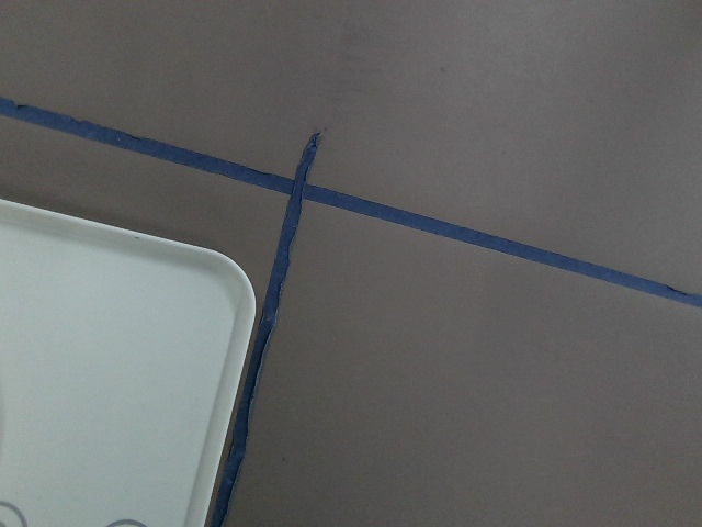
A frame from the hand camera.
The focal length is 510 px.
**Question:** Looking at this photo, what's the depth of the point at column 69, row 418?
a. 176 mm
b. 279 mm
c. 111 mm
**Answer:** b

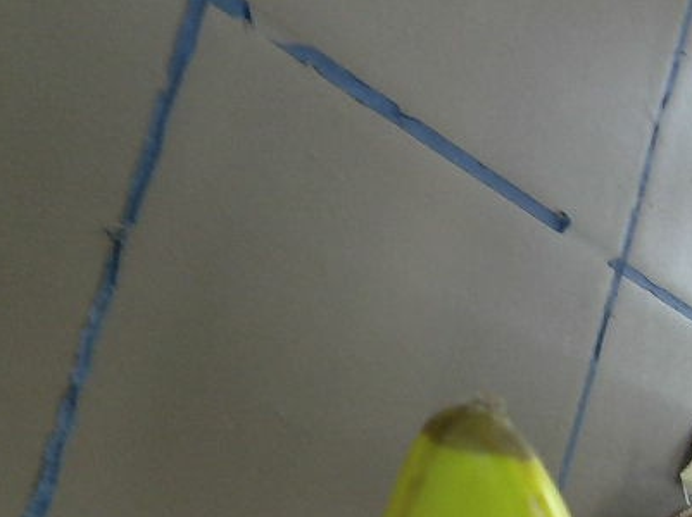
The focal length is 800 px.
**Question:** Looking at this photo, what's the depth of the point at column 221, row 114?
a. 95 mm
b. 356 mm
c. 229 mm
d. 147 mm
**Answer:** b

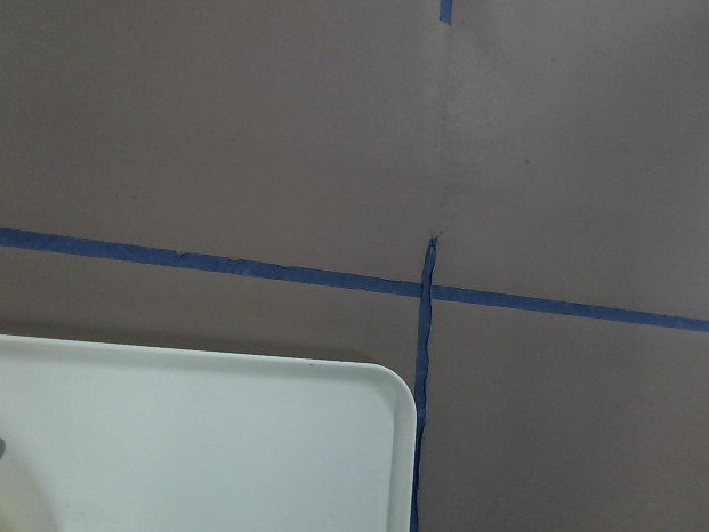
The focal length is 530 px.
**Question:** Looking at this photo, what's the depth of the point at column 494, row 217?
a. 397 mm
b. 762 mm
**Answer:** a

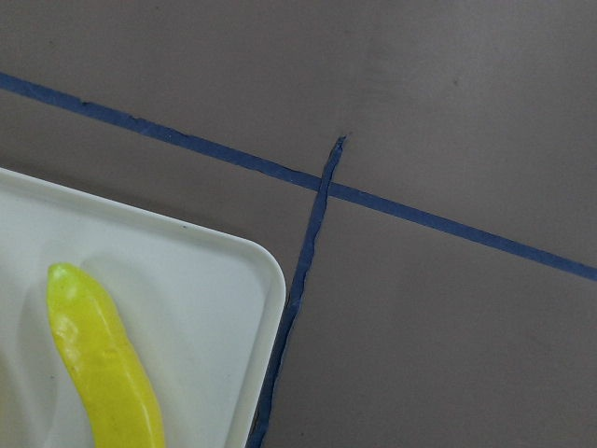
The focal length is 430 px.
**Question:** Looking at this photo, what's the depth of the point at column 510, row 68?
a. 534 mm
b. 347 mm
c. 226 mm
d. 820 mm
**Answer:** b

